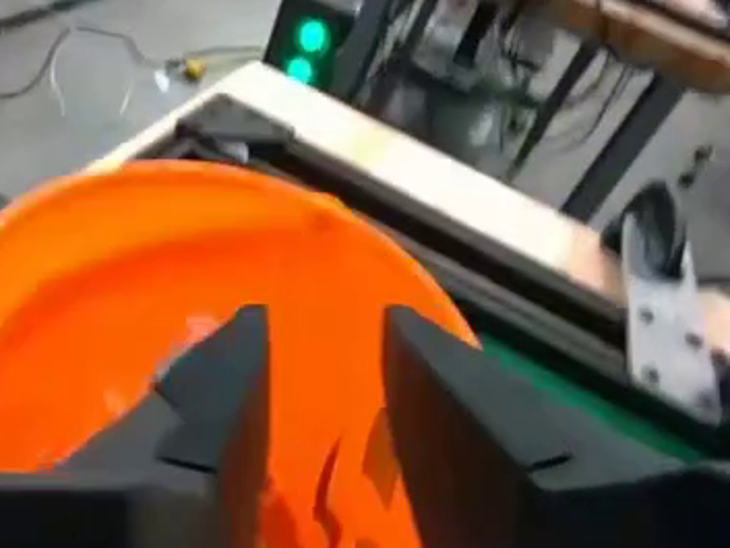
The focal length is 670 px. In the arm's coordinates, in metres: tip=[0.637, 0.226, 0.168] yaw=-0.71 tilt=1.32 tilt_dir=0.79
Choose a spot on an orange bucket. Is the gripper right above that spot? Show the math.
Orange bucket: at (129, 255)
Where the gripper would land: below the picture
Gap right in the picture: about -0.041 m
Gap up in the picture: about 0.097 m
Picture right, in the arm's axes = (cos(yaw), sin(yaw)) = (cos(-0.71), sin(-0.71)) = (0.758, -0.652)
Picture up, in the arm's axes = (-sin(yaw), cos(yaw)) = (0.652, 0.758)
Move = gap right * picture right + gap up * picture up = -0.041 * (0.758, -0.652) + 0.097 * (0.652, 0.758) = (0.032, 0.100) m
New position = tip + move = (0.637, 0.226) + (0.032, 0.100) = (0.669, 0.326) m
Length of the move = sqrt(0.032^2 + 0.100^2) = 0.105 m
Lined up (within 0.02 m)? 0.105 >= 0.02, so no
